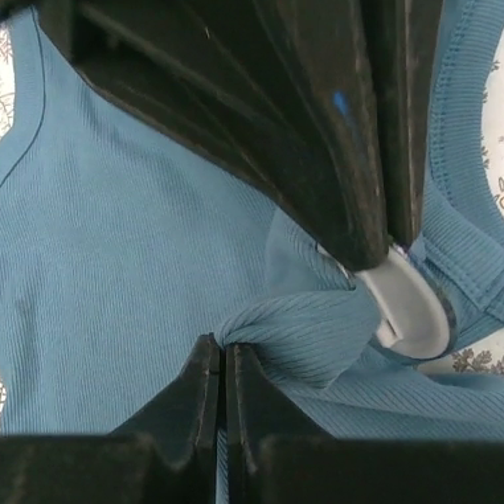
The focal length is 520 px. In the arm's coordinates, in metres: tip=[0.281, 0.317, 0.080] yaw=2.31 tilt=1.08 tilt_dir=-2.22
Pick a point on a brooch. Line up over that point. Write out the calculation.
Brooch: pixel (408, 306)
Where the gripper would land: (278, 354)
Error right in the picture ≈ 0.050 m
Error up in the picture ≈ 0.007 m
Picture right, in the arm's axes = (cos(yaw), sin(yaw)) = (cos(2.31), sin(2.31)) = (-0.674, 0.739)
Picture up, in the arm's axes = (-sin(yaw), cos(yaw)) = (-0.739, -0.674)
Move = error right * picture right + error up * picture up = 0.050 * (-0.674, 0.739) + 0.007 * (-0.739, -0.674) = (-0.039, 0.032) m
Target = tip + move = (0.281, 0.317) + (-0.039, 0.032) = (0.242, 0.349) m
Distance to move = sqrt((-0.039)^2 + 0.032^2) = 0.050 m
Lined up before moving (within 0.02 m)? 0.050 >= 0.02, so no
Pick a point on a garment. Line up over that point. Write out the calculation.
Garment: pixel (125, 249)
Where the gripper would land: (278, 354)
Error right in the picture ≈ -0.068 m
Error up in the picture ≈ 0.047 m
Picture right, in the arm's axes = (cos(yaw), sin(yaw)) = (cos(2.31), sin(2.31)) = (-0.674, 0.739)
Picture up, in the arm's axes = (-sin(yaw), cos(yaw)) = (-0.739, -0.674)
Move = error right * picture right + error up * picture up = -0.068 * (-0.674, 0.739) + 0.047 * (-0.739, -0.674) = (0.011, -0.082) m
Target = tip + move = (0.281, 0.317) + (0.011, -0.082) = (0.292, 0.235) m
Distance to move = sqrt(0.011^2 + (-0.082)^2) = 0.083 m
Lined up before moving (within 0.02 m)? 0.083 >= 0.02, so no
